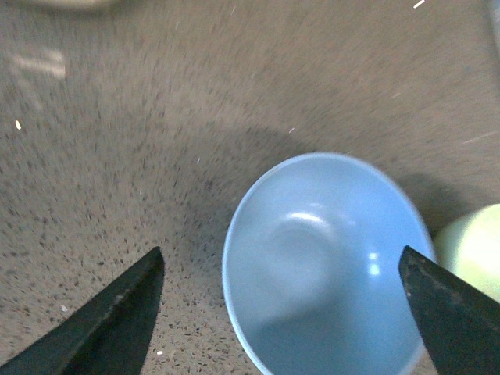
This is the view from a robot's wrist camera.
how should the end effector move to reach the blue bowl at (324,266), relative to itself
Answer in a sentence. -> I can touch the blue bowl at (324,266) with my fingertips by moving 2.0 in right, 4.3 in down and 4.3 in forward.
